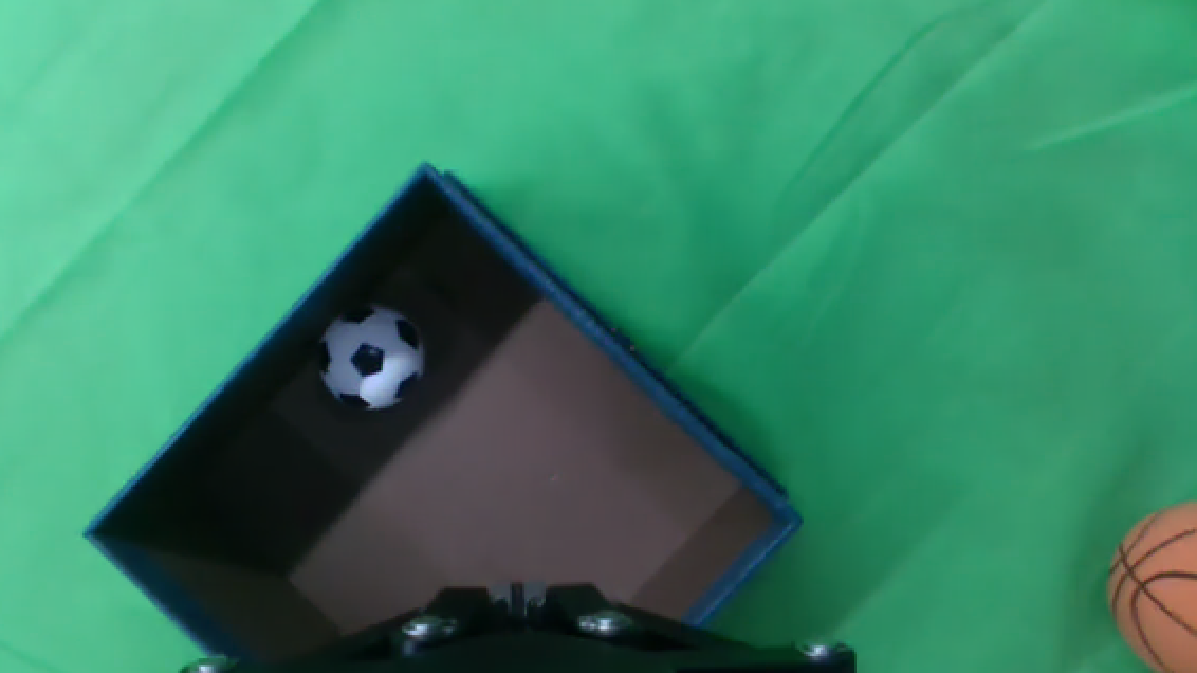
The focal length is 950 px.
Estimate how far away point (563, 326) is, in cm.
33.6
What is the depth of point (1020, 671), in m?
0.336
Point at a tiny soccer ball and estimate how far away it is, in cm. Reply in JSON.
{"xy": [371, 360], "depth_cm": 30.3}
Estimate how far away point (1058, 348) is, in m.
0.333
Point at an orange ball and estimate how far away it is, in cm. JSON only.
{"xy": [1170, 585], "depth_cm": 29.2}
